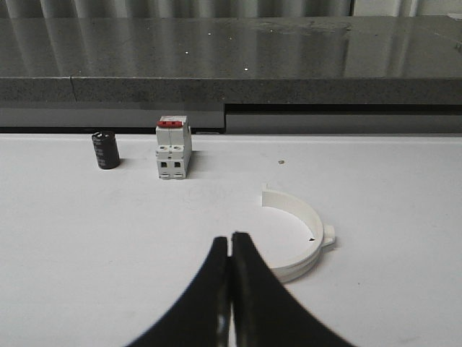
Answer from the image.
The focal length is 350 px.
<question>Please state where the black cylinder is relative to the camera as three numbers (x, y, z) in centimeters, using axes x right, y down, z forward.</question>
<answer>(-16.5, -2.7, 47.6)</answer>
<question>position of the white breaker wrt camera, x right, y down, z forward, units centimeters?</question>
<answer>(-6.9, -1.7, 45.0)</answer>
